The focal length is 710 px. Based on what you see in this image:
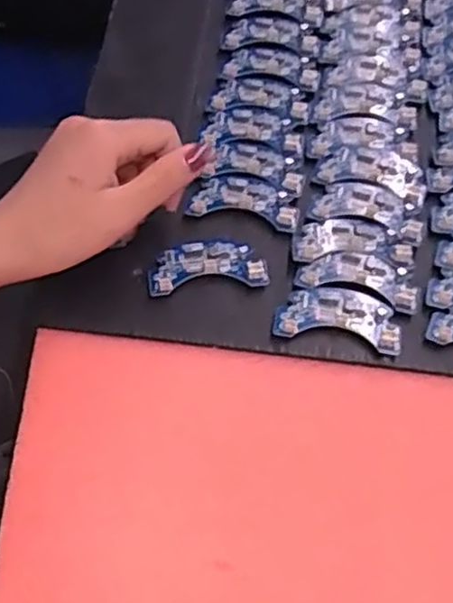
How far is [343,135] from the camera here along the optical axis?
17.93 inches

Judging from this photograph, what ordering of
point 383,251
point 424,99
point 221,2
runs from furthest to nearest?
point 221,2, point 424,99, point 383,251

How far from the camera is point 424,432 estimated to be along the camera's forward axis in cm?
37.0

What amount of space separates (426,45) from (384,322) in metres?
0.216

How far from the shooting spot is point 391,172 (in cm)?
44.0

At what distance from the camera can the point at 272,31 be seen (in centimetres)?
50.2

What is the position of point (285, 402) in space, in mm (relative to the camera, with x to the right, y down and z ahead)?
(31, 53, 377)

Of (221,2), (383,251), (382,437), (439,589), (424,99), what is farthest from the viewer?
(221,2)

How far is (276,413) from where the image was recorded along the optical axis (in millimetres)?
375

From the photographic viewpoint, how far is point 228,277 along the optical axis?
1.318 ft

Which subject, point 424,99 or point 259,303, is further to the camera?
point 424,99

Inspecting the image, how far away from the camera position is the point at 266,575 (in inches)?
13.23

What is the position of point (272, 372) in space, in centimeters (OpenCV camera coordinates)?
(2.4, 3.8, 38.4)

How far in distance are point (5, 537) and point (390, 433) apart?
20.0 centimetres

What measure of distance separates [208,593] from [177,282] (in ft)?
0.538

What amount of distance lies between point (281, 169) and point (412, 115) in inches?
3.70

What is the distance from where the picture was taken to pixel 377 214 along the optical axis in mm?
424

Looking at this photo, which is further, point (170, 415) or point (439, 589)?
point (170, 415)

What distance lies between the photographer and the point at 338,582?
33.4 centimetres

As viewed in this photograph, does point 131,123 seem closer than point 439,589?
No

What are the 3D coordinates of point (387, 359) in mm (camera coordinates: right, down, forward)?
(84, 31, 383)

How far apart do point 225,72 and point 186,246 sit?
141mm

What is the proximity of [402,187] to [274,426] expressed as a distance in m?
0.165
